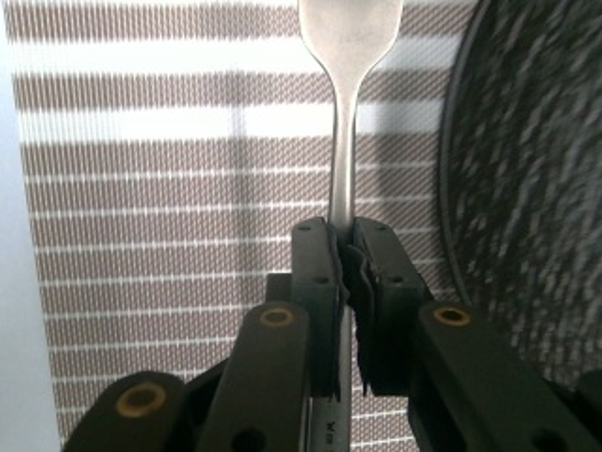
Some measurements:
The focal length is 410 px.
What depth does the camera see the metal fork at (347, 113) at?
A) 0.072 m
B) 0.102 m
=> B)
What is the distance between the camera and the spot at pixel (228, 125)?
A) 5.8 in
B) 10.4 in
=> A)
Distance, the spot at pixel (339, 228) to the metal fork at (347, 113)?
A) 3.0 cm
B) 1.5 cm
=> A)
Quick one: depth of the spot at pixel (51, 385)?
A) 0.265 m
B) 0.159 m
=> B)
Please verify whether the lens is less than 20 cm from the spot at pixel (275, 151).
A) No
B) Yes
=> B)
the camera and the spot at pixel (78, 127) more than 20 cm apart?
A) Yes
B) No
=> B)
